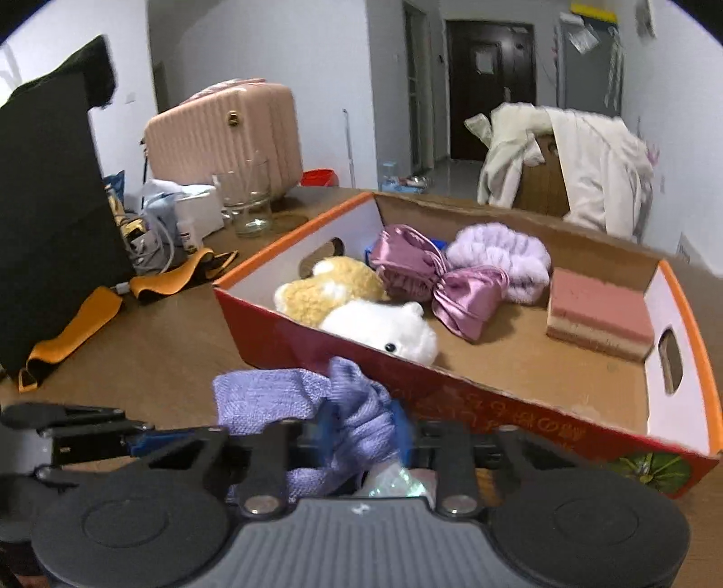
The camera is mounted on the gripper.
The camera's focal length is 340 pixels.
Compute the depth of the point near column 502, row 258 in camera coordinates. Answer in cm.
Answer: ~28.3 cm
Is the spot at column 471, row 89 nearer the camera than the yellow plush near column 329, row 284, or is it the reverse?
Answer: the yellow plush near column 329, row 284
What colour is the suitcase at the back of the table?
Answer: The suitcase is light pink.
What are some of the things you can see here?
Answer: I can see an open cardboard box with soft toys and a shiny bow in it, a purple cloth, a suitcase, a glass container and a chair with white clothing over it.
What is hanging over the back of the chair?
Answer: A white piece of clothing or cloth is draped over the back of the chair.
